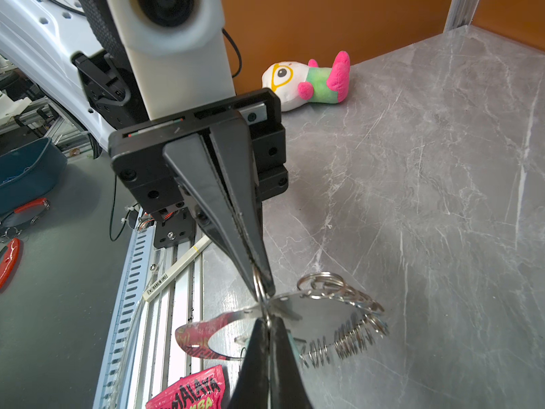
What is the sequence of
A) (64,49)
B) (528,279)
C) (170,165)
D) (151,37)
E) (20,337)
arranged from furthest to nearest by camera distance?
(20,337) > (528,279) > (64,49) > (170,165) > (151,37)

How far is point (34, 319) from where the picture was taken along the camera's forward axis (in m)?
0.356

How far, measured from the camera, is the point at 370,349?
241mm

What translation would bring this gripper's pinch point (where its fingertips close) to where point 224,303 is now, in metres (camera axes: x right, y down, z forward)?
(-0.063, 0.072, 0.206)

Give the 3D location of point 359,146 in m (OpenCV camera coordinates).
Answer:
(0.156, -0.098, 0.412)

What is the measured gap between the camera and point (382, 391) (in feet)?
0.725

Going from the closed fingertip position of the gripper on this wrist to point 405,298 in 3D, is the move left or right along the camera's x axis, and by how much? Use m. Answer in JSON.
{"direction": "right", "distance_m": 0.149}

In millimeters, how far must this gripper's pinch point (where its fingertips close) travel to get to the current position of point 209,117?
101

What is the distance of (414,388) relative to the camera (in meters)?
0.217

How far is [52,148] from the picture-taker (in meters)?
0.561

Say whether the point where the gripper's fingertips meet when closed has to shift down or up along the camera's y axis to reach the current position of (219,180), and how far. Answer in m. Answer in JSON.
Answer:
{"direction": "up", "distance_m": 0.059}

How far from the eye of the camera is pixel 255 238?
9.9cm

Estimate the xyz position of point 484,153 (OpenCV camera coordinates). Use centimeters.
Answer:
(31.6, -7.1, 34.4)

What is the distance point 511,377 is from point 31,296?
0.642m

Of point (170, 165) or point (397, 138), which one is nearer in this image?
point (170, 165)

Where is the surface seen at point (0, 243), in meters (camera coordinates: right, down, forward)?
(-0.577, 0.077, 0.477)

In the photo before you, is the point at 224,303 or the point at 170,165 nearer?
the point at 170,165

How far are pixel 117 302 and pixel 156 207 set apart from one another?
28.4cm

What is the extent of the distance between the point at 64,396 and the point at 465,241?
0.520 m

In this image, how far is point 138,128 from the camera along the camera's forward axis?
12.4 cm

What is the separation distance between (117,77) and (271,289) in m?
0.221

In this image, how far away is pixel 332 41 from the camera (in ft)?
1.938

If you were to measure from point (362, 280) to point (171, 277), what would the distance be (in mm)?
261

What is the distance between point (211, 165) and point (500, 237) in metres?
0.344

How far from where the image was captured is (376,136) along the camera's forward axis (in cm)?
41.6

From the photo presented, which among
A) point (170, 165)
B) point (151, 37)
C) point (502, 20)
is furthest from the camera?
point (502, 20)

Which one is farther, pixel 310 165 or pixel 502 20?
pixel 502 20
